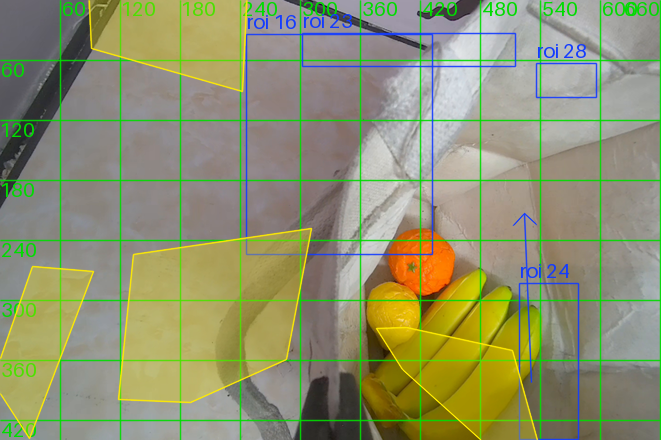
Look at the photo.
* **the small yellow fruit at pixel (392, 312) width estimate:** 5 cm.
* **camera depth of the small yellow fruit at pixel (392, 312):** 30 cm.
